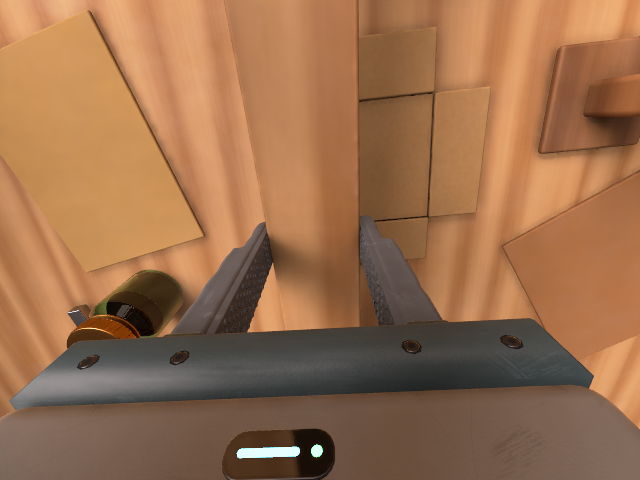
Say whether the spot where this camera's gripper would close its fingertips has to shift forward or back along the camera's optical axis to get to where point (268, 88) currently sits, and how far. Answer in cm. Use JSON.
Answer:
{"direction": "back", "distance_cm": 6.7}

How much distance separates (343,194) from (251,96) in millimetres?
71

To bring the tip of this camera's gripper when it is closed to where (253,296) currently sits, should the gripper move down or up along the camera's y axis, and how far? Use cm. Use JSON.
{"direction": "down", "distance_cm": 3.3}

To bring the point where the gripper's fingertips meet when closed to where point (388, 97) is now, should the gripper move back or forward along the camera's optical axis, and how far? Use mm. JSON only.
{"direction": "forward", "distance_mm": 51}

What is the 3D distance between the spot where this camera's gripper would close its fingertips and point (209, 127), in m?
0.167

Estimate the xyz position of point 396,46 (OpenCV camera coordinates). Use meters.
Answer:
(0.066, -0.167, 0.243)

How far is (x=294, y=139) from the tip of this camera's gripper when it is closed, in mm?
76

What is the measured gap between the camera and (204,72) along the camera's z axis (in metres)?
0.260

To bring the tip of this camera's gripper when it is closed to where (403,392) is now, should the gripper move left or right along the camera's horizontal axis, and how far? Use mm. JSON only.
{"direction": "right", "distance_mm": 21}

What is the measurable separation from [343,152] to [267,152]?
0.042m

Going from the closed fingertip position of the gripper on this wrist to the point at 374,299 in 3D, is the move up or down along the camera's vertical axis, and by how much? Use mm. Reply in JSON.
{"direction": "down", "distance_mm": 34}

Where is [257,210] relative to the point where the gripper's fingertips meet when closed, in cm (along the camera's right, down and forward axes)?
(-6.6, -2.8, 10.3)

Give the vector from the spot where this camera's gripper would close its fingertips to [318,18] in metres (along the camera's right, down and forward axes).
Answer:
(0.002, -0.096, -0.081)

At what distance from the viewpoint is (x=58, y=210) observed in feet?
1.017

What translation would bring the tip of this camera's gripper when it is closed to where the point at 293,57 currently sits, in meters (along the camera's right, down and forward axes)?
(-0.010, -0.083, -0.074)

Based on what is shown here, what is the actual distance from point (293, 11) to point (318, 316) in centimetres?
18.5

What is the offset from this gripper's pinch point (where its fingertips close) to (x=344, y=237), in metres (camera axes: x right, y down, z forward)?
(0.019, 0.003, -0.026)

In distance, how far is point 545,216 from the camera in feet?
1.013

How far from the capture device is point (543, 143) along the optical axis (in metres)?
0.271

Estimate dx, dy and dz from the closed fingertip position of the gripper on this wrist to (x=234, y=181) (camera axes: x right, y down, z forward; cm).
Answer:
(-8.8, -5.8, 9.1)
